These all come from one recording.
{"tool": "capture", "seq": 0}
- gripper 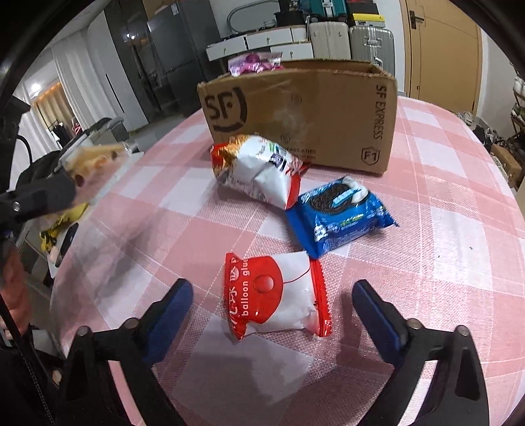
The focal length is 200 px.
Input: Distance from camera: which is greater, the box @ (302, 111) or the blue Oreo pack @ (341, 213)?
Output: the box
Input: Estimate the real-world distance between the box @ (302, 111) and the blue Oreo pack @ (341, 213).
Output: approx. 11.4cm
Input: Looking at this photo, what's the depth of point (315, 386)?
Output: approx. 9.8cm
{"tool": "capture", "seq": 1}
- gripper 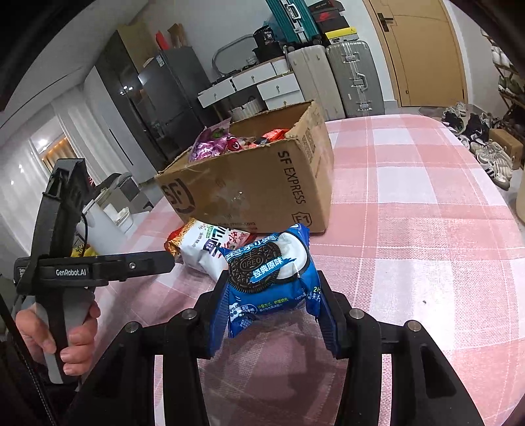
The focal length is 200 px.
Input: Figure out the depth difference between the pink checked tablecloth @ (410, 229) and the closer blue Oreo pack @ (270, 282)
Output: approx. 7.1cm
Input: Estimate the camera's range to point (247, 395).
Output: approx. 12.2cm
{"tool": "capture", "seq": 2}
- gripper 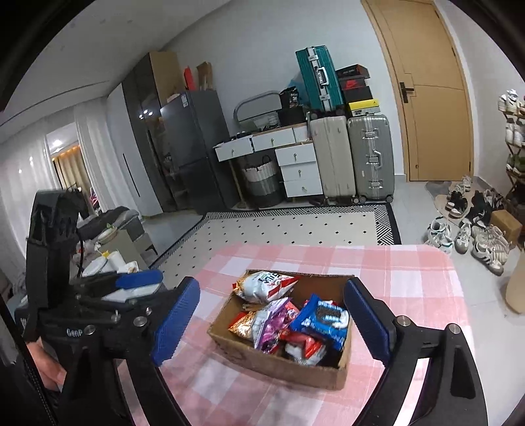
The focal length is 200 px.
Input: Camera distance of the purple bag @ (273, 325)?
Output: approx. 27.9cm
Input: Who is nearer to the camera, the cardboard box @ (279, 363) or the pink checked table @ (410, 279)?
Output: the cardboard box
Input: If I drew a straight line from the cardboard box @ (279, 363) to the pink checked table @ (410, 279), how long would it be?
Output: approx. 36.7cm
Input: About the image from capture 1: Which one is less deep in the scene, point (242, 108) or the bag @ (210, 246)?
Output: the bag @ (210, 246)
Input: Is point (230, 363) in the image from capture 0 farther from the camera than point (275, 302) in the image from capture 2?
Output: no
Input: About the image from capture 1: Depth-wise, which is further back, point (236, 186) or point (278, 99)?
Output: point (278, 99)
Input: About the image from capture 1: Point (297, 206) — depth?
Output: approx. 19.9cm
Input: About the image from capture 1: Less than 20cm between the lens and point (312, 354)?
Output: yes
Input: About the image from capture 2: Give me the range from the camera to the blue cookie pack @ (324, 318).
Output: approx. 25.1cm
